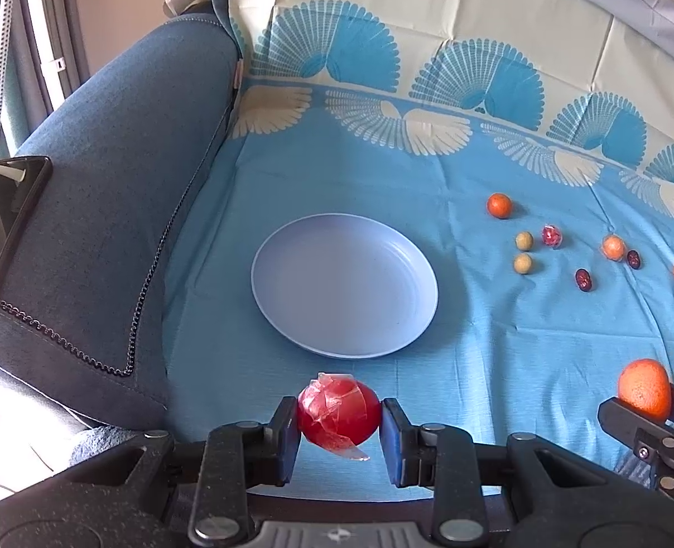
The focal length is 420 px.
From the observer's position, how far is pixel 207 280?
428 millimetres

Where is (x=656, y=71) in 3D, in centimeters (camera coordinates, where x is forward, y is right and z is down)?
(62.0, 68.2, -45.7)

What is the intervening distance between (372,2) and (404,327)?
1.845 ft

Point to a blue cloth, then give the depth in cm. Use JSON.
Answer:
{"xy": [466, 336], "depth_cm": 43.5}

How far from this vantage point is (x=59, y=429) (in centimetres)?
28.1

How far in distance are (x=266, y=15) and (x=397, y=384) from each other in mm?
625

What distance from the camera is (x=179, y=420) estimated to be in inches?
12.89

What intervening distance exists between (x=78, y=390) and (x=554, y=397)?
45.1 centimetres

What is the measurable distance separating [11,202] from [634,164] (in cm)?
110.0

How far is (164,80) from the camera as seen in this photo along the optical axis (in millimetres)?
465

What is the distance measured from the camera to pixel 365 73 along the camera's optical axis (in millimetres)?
694

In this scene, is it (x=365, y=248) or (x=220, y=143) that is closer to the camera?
(x=365, y=248)

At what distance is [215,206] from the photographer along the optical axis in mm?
517

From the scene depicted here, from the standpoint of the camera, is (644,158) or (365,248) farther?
(644,158)

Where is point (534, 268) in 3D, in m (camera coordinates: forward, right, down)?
(0.519, 0.266, -0.011)

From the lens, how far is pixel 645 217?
0.649 meters

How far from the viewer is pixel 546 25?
2.007ft

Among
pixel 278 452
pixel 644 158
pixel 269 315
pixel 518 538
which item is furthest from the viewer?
pixel 644 158
